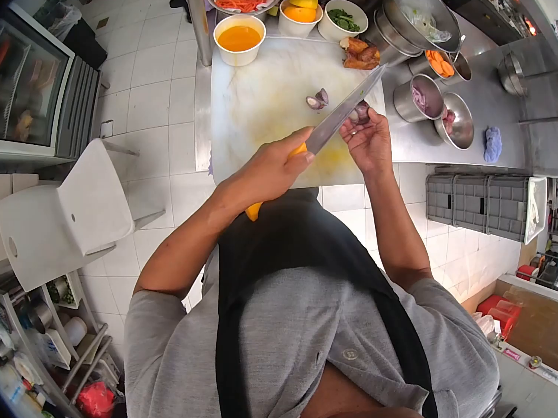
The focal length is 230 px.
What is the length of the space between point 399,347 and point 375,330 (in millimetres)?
30

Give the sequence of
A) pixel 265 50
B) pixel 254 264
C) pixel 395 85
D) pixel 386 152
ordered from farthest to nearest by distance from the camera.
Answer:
pixel 395 85 > pixel 265 50 > pixel 386 152 > pixel 254 264

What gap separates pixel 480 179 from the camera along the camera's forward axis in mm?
971

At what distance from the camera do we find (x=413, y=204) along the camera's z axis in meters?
1.519

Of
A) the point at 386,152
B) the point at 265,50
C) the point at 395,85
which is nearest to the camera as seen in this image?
the point at 386,152

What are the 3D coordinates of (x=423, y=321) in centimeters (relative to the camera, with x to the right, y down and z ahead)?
(15.2, 12.2, 18.6)

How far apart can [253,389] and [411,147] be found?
24.10 inches

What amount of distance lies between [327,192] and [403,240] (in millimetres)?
1047

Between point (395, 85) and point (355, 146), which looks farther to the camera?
point (395, 85)

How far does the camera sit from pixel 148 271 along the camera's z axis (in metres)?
0.286

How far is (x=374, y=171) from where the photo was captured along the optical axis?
1.224 feet

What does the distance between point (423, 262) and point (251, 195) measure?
0.316 meters

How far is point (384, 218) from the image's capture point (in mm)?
368

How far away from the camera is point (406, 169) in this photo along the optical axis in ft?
4.812

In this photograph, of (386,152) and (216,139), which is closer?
(386,152)

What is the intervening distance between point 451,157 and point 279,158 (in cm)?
57.1

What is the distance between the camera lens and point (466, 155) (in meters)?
0.541

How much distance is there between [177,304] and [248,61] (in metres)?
0.455

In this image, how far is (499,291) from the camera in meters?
1.647

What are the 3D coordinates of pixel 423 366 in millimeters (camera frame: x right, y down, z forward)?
(125, 143, 138)

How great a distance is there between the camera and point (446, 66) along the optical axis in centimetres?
41.7

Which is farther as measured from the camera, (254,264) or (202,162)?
(202,162)

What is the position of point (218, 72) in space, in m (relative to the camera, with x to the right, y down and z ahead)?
(-0.127, -0.275, 0.395)
